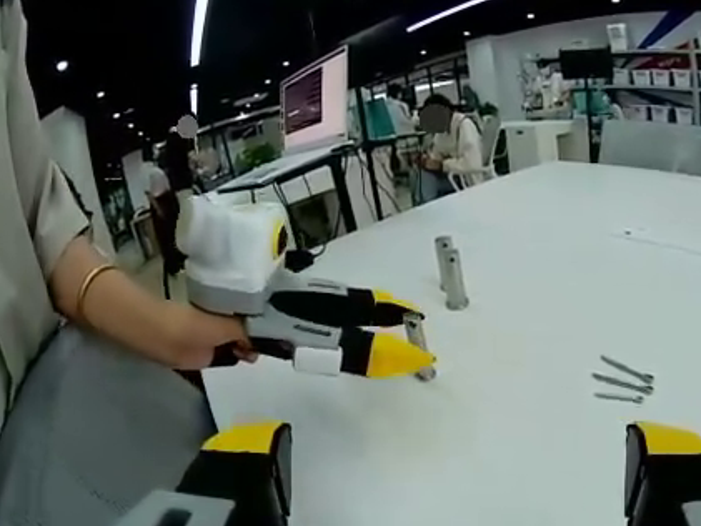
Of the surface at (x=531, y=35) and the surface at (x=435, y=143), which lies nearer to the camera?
The surface at (x=435, y=143).
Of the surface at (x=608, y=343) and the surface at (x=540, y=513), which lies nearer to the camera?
The surface at (x=540, y=513).
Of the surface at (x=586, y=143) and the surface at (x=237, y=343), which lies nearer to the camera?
The surface at (x=237, y=343).
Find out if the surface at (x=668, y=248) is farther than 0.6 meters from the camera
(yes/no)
No.
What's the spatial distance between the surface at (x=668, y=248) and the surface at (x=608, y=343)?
About 0.253 meters.
